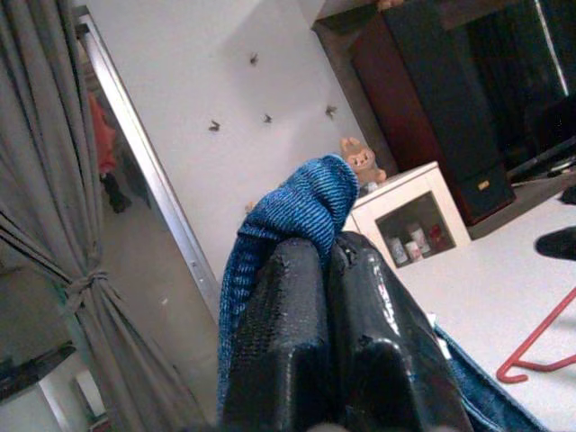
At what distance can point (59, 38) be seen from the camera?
1224mm

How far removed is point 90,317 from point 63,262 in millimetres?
195

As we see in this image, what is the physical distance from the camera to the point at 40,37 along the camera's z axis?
3.985ft

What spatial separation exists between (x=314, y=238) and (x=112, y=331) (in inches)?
50.50

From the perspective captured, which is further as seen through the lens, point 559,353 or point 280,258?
point 559,353

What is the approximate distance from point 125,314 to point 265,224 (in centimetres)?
125.8

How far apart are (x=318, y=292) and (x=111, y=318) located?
50.73 inches

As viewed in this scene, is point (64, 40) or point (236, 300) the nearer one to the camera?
point (236, 300)

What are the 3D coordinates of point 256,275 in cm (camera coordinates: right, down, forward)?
(-0.8, 1.5, 9.4)

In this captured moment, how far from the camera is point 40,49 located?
1201 millimetres

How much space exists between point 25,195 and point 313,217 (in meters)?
1.351

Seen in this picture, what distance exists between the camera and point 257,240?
0.308 feet

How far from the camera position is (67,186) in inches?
46.86

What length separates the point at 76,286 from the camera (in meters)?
1.172

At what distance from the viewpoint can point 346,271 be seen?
0.081 m

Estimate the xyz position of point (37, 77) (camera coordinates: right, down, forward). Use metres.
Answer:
(-0.810, -0.446, 1.181)

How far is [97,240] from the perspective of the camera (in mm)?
1204

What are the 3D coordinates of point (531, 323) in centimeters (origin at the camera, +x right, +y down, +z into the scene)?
(30.5, 13.5, 45.4)

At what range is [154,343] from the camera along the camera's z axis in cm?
120.5

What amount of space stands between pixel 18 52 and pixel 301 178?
4.865 ft

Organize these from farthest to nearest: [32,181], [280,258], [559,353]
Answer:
[32,181] > [559,353] > [280,258]

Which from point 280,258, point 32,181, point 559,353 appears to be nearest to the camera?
point 280,258
